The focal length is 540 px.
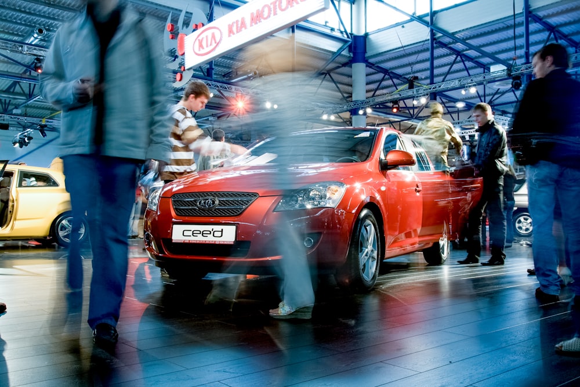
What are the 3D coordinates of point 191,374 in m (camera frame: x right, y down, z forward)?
(-0.39, 0.72, 2.14)

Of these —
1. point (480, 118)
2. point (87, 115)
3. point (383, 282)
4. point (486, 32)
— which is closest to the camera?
point (87, 115)

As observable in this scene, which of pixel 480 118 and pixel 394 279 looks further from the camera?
pixel 480 118

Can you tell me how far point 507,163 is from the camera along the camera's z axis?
21.5 ft

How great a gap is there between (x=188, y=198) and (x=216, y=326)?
1.15m

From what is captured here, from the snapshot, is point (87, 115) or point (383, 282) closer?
point (87, 115)

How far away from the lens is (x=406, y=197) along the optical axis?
186 inches

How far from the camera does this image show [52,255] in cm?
690

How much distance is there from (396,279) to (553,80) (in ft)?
7.25

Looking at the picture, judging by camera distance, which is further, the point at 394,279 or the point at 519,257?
the point at 519,257

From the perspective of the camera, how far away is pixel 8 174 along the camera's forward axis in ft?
25.4

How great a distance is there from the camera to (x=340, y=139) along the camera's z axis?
467 cm

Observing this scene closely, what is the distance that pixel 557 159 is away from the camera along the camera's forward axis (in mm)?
3121

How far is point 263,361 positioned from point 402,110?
25076mm

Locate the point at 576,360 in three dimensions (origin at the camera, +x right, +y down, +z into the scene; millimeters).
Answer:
(1239, 720, 2334)

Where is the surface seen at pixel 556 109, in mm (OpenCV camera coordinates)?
(1530, -483, 3096)

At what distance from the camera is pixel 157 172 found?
4930 mm

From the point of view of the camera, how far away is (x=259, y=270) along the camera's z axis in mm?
3518

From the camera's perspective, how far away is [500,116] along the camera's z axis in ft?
75.3

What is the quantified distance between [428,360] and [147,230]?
2.41 meters

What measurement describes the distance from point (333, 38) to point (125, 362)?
18.3 metres

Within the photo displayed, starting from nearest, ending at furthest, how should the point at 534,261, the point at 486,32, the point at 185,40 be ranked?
the point at 534,261 → the point at 185,40 → the point at 486,32

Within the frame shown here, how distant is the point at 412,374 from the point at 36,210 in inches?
281
